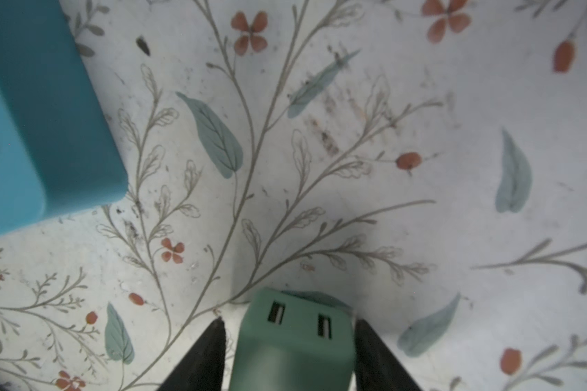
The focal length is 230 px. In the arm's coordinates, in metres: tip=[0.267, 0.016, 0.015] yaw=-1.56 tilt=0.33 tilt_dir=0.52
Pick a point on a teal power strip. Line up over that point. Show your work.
Teal power strip: pixel (23, 123)
Spot straight below the gripper: (287, 332)
Gap right in the image ≈ -0.073 m
Gap up in the image ≈ 0.075 m
Image right, in the arm's axes = (cos(yaw), sin(yaw)) = (cos(-1.56), sin(-1.56)) = (0.011, -1.000)
Image up, in the arm's axes = (-sin(yaw), cos(yaw)) = (1.000, 0.011)
Move = gap right × image right + gap up × image up = -0.073 × (0.011, -1.000) + 0.075 × (1.000, 0.011) = (0.074, 0.074) m
Target = tip + move = (0.267, 0.016) + (0.074, 0.074) = (0.341, 0.090) m
Distance to move = √(0.074² + 0.074²) = 0.105 m
Lined up before the move (within 0.02 m)? 0.105 ≥ 0.02, so no
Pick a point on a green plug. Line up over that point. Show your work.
Green plug: pixel (293, 356)
Spot straight below the gripper: (287, 332)
Gap right in the image ≈ 0.005 m
Gap up in the image ≈ 0.007 m (measured in the arm's xy plane; from this camera angle, the point appears below the landing spot)
Image right, in the arm's axes = (cos(yaw), sin(yaw)) = (cos(-1.56), sin(-1.56)) = (0.011, -1.000)
Image up, in the arm's axes = (-sin(yaw), cos(yaw)) = (1.000, 0.011)
Move = gap right × image right + gap up × image up = 0.005 × (0.011, -1.000) + 0.007 × (1.000, 0.011) = (0.007, -0.005) m
Target = tip + move = (0.267, 0.016) + (0.007, -0.005) = (0.274, 0.011) m
Distance to move = √(0.007² + (-0.005)²) = 0.009 m
Lined up before the move (within 0.02 m)? 0.009 < 0.02, so yes
